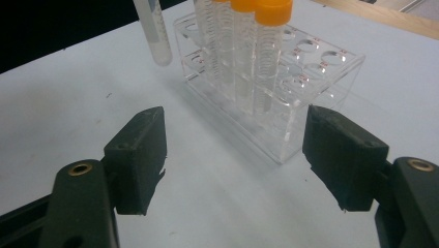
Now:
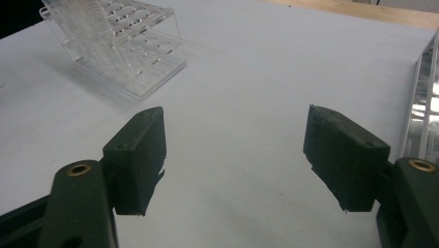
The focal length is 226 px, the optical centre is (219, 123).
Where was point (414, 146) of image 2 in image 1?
out of view
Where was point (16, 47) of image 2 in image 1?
[121, 44]
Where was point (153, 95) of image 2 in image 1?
[294, 159]
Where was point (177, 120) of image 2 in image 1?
[337, 213]
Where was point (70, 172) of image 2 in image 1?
on the gripper
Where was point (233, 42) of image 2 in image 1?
[394, 97]
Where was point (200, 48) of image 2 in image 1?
[347, 95]
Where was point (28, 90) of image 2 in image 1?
[136, 108]
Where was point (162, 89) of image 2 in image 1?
hidden
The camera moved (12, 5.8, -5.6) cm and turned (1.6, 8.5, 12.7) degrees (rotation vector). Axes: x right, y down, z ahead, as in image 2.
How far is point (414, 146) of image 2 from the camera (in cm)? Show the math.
In image 1: out of view, so can't triangulate
Depth by eye ~ 17.0 cm
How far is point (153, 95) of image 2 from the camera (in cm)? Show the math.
In image 1: (294, 159)
Lens distortion: small
Corrected for the turn = (294, 159) rotated by (-1.6, -8.5, -12.7) degrees = (265, 151)
Disparity in x = 265 - 153 = 112 px
Pixels from centre = 265 - 219 = 46 px
Depth = (focal length * move right - pixels from centre * move ahead) / disparity = (226 * 12 - 46 * (-5.6)) / 112 = (2712 - (-257.6)) / 112 = 2969.6 / 112 = 26.5 cm
